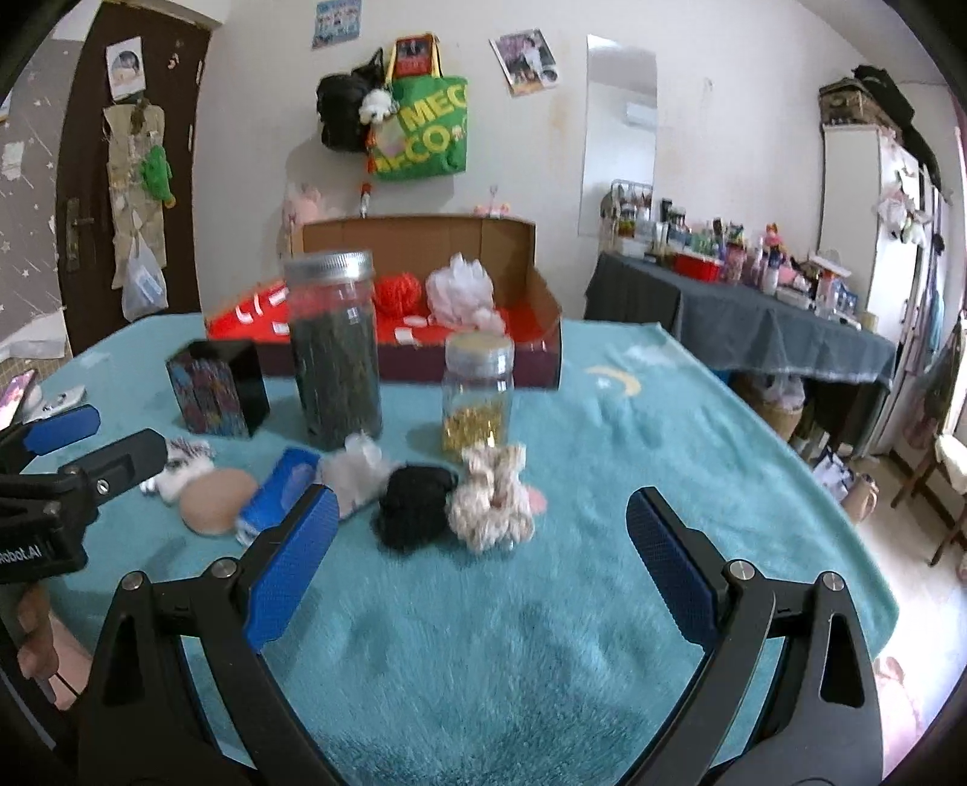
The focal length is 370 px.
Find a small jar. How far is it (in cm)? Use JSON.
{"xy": [478, 380], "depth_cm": 21.0}
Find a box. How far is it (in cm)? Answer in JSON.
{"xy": [216, 378], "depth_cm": 21.6}
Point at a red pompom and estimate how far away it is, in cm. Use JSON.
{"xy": [397, 295], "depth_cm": 49.0}
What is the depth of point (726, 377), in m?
1.152
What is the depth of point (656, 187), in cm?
121.8
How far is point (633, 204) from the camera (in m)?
1.258
